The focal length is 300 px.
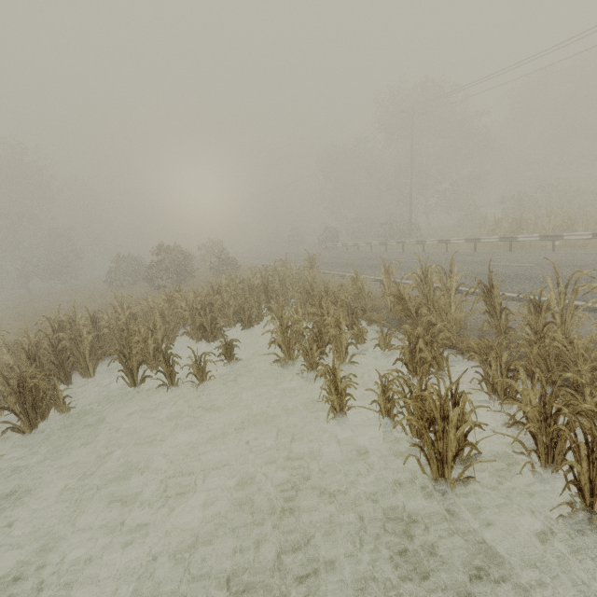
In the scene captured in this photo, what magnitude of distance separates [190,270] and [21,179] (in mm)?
27621

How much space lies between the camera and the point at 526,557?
3299mm

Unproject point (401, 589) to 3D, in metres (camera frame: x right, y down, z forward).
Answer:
(1.11, 3.12, 3.20)

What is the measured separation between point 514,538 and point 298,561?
2.57m

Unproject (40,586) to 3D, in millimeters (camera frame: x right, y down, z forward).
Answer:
(-3294, 3675, 3812)

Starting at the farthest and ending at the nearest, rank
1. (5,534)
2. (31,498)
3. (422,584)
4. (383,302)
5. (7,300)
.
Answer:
(7,300) → (383,302) → (31,498) → (5,534) → (422,584)

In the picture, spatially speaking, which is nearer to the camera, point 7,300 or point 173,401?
point 173,401

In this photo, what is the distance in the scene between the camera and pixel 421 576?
3.28 metres

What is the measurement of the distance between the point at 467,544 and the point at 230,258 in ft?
81.0

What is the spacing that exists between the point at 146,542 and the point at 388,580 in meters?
3.26

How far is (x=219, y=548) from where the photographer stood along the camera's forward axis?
12.9 feet

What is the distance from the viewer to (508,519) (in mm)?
3715

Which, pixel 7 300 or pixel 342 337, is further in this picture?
pixel 7 300

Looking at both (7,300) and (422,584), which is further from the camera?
(7,300)

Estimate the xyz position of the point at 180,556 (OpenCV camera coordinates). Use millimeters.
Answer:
(-1550, 3387, 3920)

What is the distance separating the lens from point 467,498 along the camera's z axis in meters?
4.05

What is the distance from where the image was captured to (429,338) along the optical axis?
5852mm

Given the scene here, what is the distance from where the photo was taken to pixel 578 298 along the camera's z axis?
7.83m

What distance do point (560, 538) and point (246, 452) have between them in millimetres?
4534

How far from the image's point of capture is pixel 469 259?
14.7m

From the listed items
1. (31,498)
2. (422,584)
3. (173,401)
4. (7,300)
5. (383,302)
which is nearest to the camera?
(422,584)
